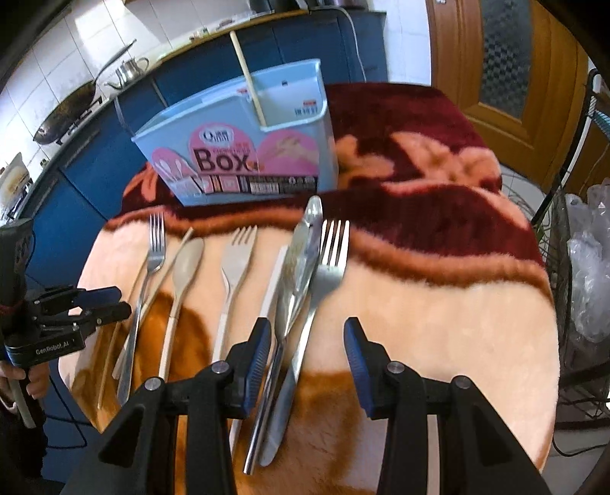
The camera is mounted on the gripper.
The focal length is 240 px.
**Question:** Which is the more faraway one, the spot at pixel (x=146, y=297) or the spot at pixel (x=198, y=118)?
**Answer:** The spot at pixel (x=146, y=297) sits farther back.

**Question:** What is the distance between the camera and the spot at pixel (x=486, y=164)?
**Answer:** Its depth is about 180 millimeters.

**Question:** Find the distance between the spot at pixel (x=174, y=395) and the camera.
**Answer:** The spot at pixel (x=174, y=395) sits about 65 millimeters away.

